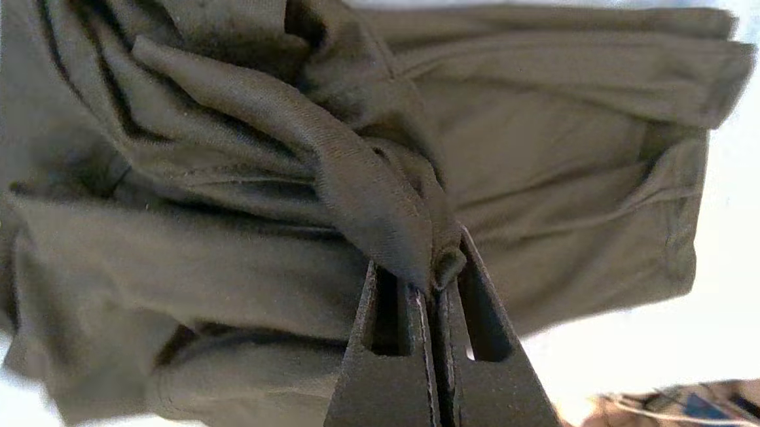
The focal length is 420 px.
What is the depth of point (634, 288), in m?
0.309
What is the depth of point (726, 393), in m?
1.139
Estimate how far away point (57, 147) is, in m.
0.200
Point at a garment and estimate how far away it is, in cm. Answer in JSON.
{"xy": [251, 142], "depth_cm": 18.4}
